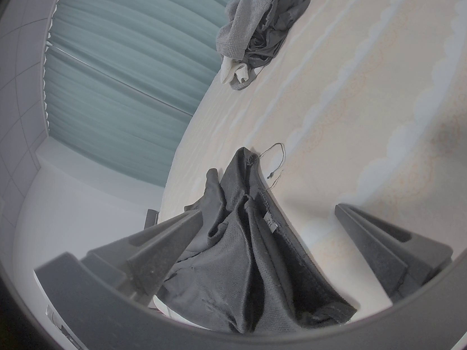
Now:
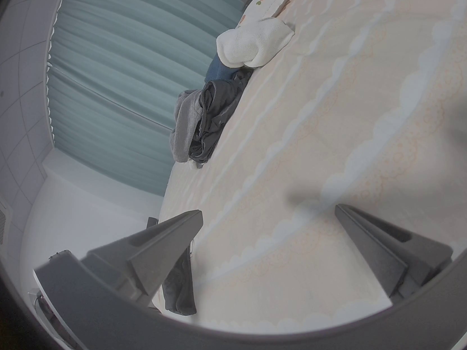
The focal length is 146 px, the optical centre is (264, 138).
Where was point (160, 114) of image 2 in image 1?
[166, 92]
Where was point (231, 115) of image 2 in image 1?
[301, 14]
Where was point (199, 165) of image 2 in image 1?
[249, 78]
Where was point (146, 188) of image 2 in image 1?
[147, 178]
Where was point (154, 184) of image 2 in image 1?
[156, 173]
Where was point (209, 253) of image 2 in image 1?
[371, 105]
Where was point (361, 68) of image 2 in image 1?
out of view
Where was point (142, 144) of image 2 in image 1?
[144, 128]
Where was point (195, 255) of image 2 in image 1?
[296, 164]
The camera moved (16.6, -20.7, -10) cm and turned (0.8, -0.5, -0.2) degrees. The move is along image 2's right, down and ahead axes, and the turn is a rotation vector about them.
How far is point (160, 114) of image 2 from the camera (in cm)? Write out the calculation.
Match in image 1: (166, 92)
Lens distortion: too large to triangulate
Depth: about 151.0 cm
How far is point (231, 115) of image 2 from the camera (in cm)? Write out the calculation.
Match in image 1: (301, 14)
Lens distortion: too large to triangulate
Depth: about 35.5 cm
